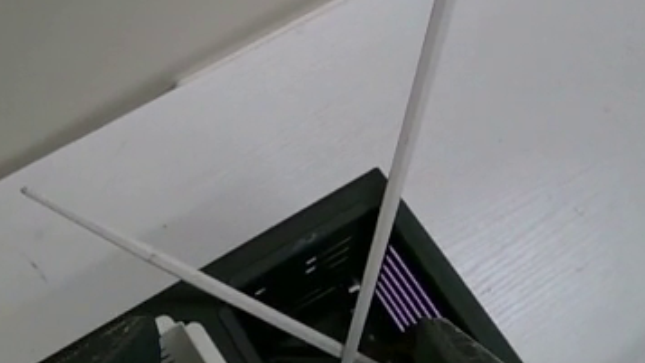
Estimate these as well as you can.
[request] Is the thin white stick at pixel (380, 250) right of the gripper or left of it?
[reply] right
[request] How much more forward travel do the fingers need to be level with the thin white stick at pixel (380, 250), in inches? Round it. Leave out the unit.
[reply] 4
